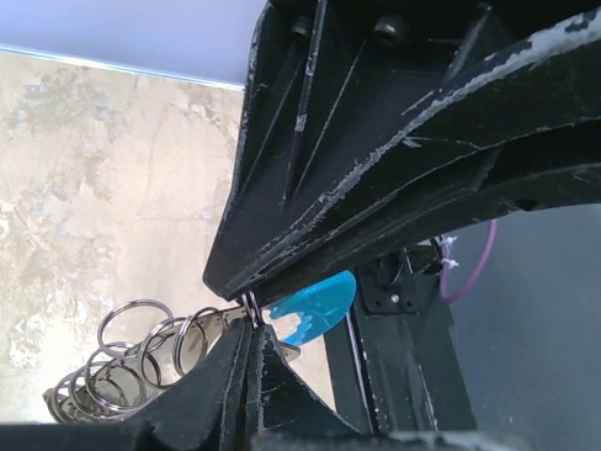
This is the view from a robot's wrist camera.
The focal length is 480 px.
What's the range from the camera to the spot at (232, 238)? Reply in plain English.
The camera is 0.130 m from the spot at (232, 238).
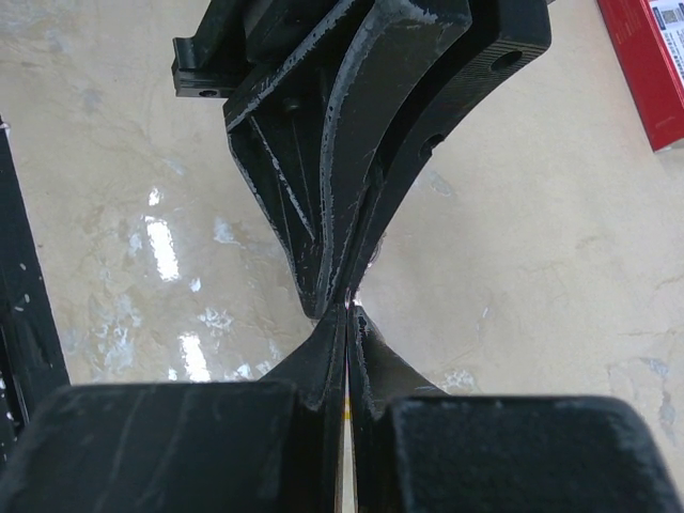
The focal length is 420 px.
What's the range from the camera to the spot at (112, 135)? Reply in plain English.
The camera is 0.346 m from the spot at (112, 135).
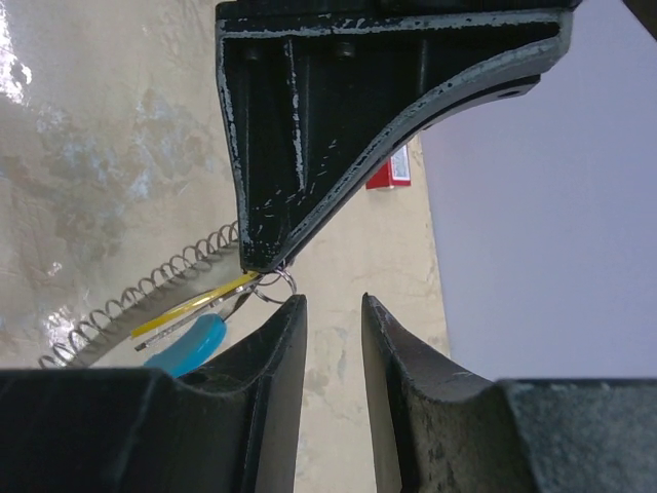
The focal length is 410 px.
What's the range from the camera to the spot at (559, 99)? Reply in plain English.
The camera is 0.528 m from the spot at (559, 99).
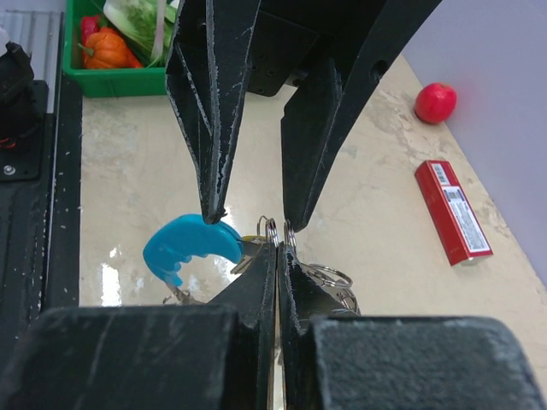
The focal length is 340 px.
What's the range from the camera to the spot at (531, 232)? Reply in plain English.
The camera is 0.573 m from the spot at (531, 232).
